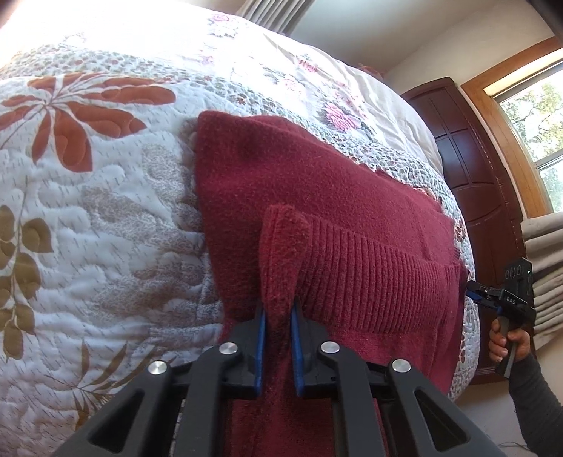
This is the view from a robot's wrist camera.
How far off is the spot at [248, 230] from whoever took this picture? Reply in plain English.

The distance between the lens and the spot at [248, 230] is 14.4 cm.

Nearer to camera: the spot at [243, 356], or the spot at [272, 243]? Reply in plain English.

Weighing the spot at [243, 356] against the spot at [272, 243] for camera distance, the nearer is the spot at [243, 356].

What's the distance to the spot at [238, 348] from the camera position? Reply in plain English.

The spot at [238, 348] is at a depth of 7.2 cm.

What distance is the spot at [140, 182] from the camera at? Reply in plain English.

The estimated depth of the spot at [140, 182] from the camera is 12.9 cm.

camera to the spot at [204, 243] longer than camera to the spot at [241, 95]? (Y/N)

N

